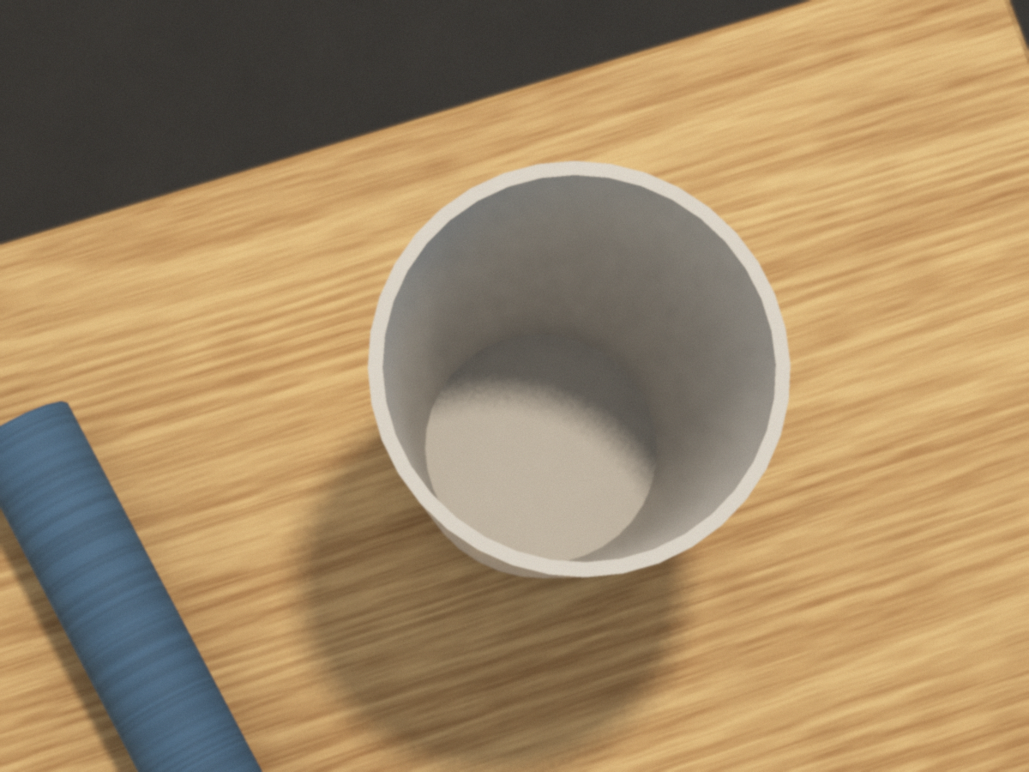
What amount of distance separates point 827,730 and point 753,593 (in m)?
0.037

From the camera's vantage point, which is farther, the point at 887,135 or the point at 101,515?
the point at 887,135

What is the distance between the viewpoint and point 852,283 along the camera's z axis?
0.740 meters

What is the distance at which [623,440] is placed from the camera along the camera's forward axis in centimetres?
72.4

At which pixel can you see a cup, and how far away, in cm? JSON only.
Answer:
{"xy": [578, 370], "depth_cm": 72.7}

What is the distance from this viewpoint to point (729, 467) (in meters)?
0.646

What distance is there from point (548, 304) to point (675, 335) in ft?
0.118

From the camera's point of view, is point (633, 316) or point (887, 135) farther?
point (887, 135)

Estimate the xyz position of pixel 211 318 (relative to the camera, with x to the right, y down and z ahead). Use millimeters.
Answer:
(-73, -16, 727)

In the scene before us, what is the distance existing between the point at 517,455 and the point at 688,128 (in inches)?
3.68

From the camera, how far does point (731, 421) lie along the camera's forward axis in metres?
0.660

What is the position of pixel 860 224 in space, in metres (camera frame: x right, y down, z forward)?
(0.085, -0.040, 0.743)

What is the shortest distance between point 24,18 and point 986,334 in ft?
3.435

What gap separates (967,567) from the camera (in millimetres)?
728

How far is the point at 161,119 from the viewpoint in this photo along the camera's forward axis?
1687 mm

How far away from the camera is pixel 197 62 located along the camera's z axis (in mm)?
1695

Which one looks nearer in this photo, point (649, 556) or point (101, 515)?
point (649, 556)

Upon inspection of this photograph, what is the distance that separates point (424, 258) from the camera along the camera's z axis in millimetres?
634
